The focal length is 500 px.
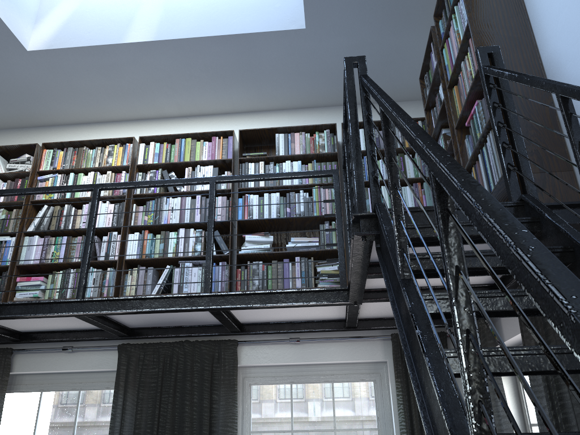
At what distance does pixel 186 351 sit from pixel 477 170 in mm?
2515

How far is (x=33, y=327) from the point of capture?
3.87m

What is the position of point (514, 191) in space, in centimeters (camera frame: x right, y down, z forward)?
(91, -3, 204)

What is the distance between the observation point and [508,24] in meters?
2.47

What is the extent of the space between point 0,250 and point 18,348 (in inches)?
31.9

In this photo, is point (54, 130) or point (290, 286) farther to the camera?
point (54, 130)

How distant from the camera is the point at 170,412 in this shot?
3.63m

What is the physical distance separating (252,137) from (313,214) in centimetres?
99

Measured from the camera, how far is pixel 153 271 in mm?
3967

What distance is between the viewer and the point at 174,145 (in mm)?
4434

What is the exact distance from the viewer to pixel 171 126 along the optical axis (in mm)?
4841

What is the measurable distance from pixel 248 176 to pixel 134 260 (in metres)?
1.26

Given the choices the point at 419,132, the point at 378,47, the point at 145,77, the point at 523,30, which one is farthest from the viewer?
the point at 145,77

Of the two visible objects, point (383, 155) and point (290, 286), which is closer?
point (290, 286)

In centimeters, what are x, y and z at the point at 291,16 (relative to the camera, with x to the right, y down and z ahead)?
(2, -141, 391)

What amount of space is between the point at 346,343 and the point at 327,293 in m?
0.95

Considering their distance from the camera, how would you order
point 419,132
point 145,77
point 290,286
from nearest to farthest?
1. point 419,132
2. point 290,286
3. point 145,77

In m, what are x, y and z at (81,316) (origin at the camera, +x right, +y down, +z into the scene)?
(-1.36, 0.78, 3.27)

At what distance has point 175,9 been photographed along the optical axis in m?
4.05

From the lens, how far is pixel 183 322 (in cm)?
382

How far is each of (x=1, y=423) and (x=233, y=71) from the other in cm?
339

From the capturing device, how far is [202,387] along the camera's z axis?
3.69 meters

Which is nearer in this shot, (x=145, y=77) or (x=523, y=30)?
(x=523, y=30)
